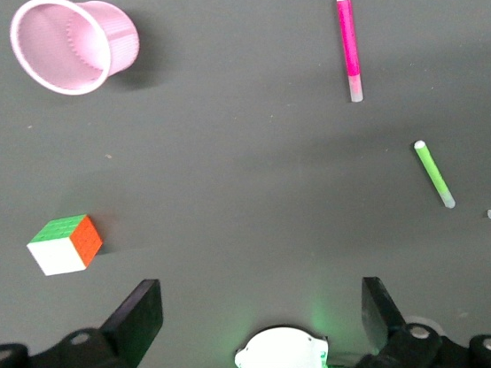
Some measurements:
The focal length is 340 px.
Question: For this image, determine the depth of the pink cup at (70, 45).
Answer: 385 mm

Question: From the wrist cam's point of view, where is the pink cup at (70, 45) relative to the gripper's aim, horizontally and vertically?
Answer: 233 mm left / 184 mm up

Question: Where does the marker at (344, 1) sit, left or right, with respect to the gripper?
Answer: Right

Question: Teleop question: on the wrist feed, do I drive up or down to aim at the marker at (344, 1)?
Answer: Up

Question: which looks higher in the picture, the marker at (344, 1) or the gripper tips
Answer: The marker at (344, 1)

